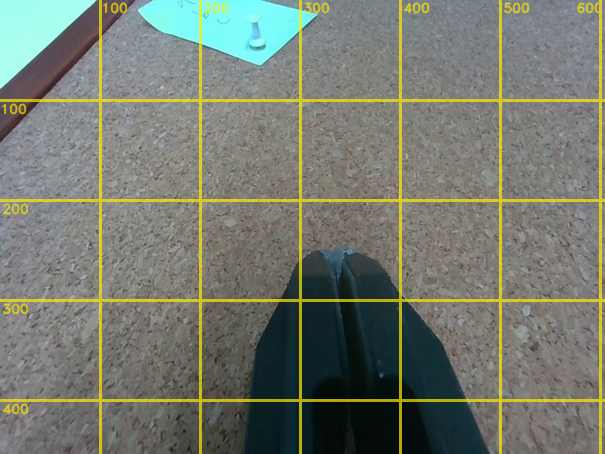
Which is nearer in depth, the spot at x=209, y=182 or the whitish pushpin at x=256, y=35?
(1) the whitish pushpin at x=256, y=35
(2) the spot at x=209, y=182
2
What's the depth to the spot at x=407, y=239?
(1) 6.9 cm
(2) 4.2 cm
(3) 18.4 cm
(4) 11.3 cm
4
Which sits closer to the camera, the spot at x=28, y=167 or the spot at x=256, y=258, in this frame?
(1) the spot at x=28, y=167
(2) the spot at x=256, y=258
2
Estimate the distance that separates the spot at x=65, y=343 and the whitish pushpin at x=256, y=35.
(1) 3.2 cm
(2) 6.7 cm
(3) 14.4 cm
3
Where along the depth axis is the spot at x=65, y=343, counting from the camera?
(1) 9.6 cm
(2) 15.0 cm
1
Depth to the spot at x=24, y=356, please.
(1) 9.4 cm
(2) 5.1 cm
1
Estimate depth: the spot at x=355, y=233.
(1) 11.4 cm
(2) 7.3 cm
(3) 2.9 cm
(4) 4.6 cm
1
